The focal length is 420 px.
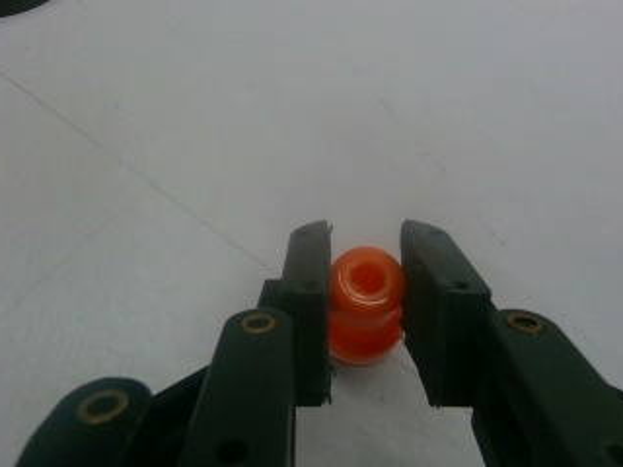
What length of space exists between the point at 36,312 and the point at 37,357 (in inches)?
0.57

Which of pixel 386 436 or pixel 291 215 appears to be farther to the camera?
pixel 291 215

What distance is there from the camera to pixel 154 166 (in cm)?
16.1

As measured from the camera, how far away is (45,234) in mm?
148

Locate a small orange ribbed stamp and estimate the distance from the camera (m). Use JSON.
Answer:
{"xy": [365, 302], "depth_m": 0.090}

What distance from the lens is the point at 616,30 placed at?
19.5cm

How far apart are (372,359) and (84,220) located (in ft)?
0.36

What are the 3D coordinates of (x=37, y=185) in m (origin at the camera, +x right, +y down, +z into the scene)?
(-0.100, -0.017, 0.158)

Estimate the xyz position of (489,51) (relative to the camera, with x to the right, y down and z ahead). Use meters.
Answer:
(0.081, -0.083, 0.189)

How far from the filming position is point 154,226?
5.84 inches

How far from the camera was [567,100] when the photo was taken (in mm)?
174

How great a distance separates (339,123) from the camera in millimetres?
169

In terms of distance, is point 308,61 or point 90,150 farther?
point 308,61

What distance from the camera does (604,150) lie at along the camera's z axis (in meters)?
0.16

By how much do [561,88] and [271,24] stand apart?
13.4 cm

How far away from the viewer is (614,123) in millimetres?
168

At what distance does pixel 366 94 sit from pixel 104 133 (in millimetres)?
107

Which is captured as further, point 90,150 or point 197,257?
point 90,150
